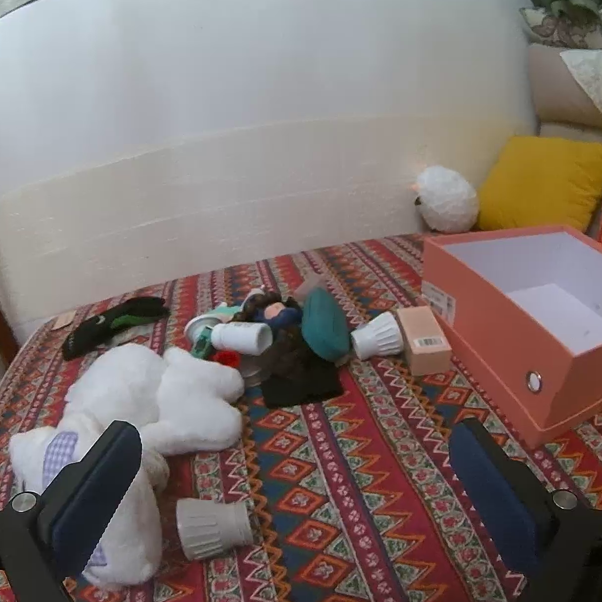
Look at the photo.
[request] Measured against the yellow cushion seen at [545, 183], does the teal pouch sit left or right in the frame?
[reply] Left.
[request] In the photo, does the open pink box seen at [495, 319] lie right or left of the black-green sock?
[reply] Right.
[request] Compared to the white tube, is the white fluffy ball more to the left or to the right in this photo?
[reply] Right.
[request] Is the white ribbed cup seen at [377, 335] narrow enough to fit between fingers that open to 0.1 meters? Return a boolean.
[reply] True
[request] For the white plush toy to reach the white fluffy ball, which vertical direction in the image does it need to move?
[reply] Up.
